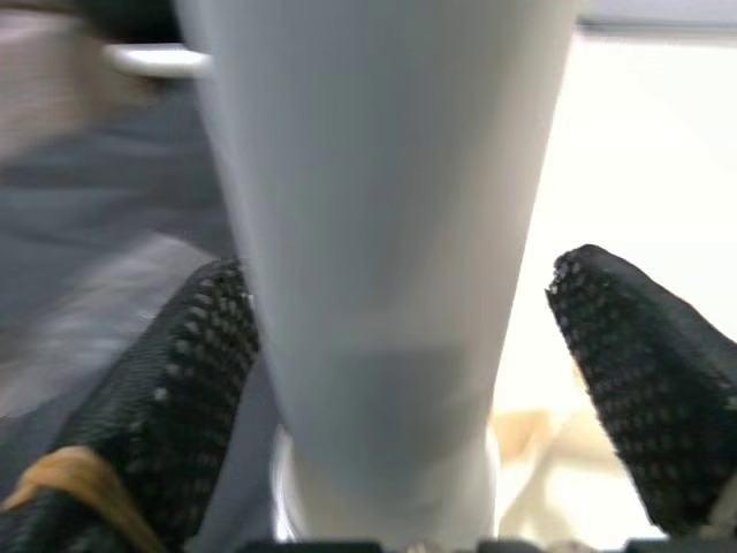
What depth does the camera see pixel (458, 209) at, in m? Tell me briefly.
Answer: Looking through the camera, pixel (458, 209) is about 0.062 meters away.
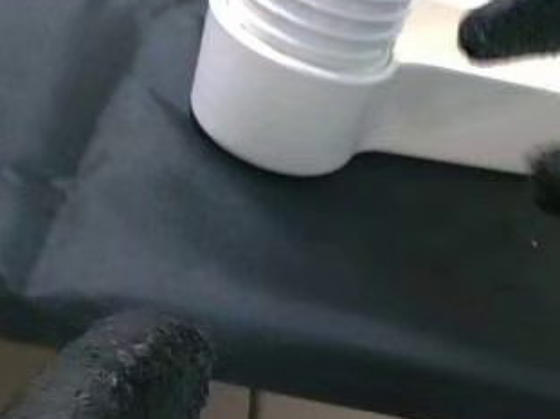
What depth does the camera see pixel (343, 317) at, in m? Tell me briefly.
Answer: Looking through the camera, pixel (343, 317) is about 0.231 meters away.
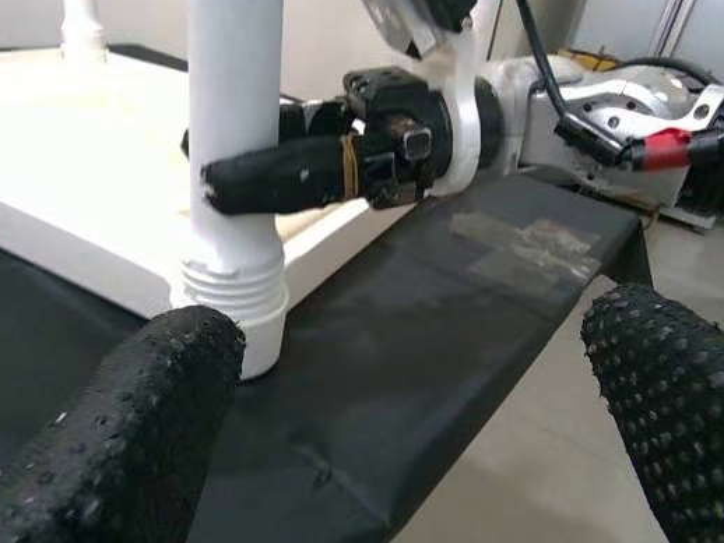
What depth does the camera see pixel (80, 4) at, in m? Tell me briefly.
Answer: Looking through the camera, pixel (80, 4) is about 0.604 meters away.
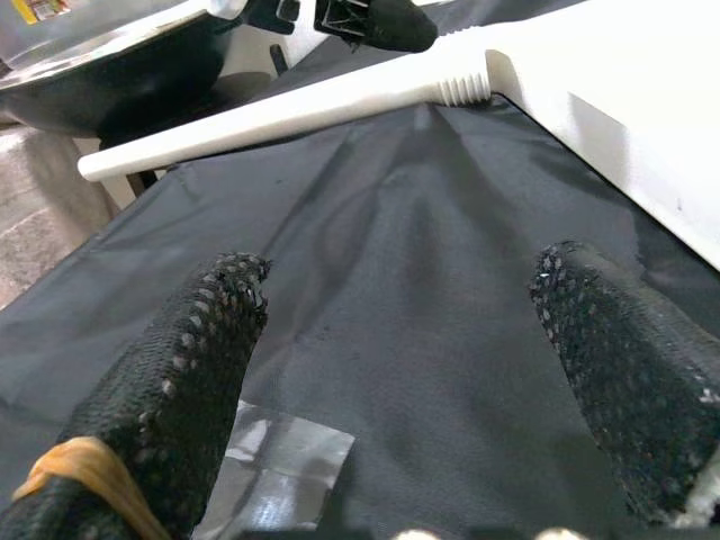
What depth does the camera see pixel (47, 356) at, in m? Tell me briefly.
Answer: Looking through the camera, pixel (47, 356) is about 0.220 meters away.
